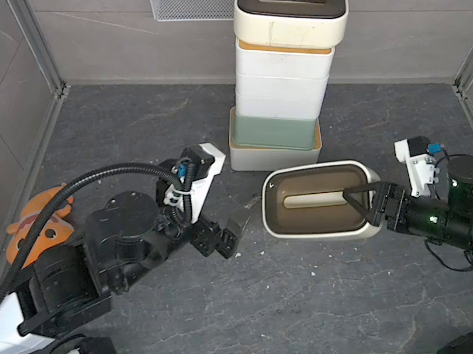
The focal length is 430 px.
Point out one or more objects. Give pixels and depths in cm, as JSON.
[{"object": "bamboo-lid tissue box front", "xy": [275, 96], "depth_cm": 86.5}, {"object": "white box grey-blue lid", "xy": [275, 96], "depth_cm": 86.5}]
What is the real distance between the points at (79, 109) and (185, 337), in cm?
66.5
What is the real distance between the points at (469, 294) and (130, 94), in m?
0.950
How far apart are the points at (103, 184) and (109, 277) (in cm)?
57.6
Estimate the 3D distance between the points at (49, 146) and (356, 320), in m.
0.841
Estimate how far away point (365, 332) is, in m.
0.812
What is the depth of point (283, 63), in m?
0.778
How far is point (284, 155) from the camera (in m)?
0.986
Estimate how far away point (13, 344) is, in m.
0.415
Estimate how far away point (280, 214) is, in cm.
78.1
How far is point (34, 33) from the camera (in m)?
1.100
